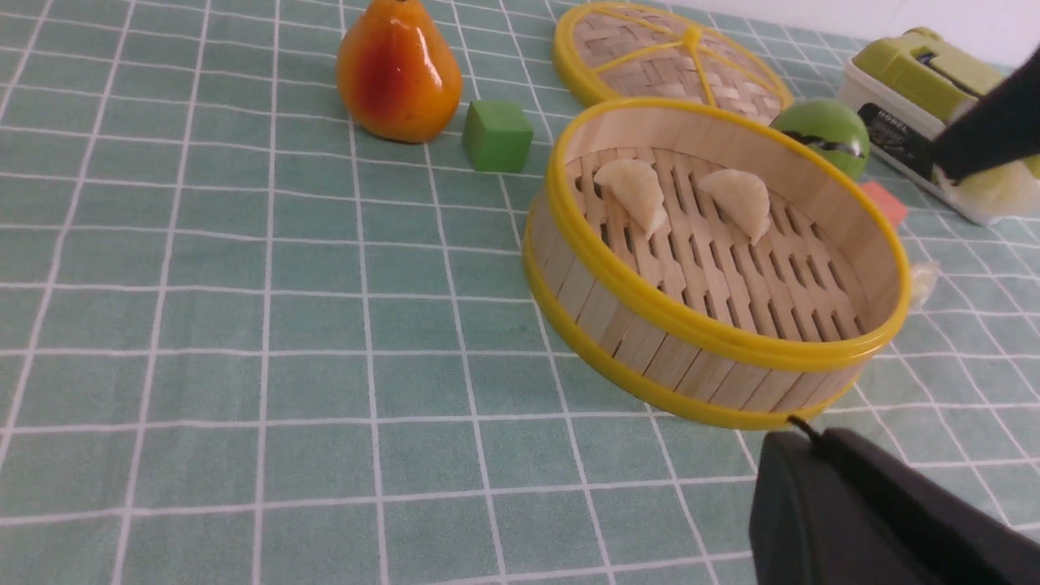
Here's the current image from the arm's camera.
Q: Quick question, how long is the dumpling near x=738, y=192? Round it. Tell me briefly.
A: Looks like 0.05m.
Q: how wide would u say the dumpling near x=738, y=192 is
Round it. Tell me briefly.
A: Probably around 0.03m.
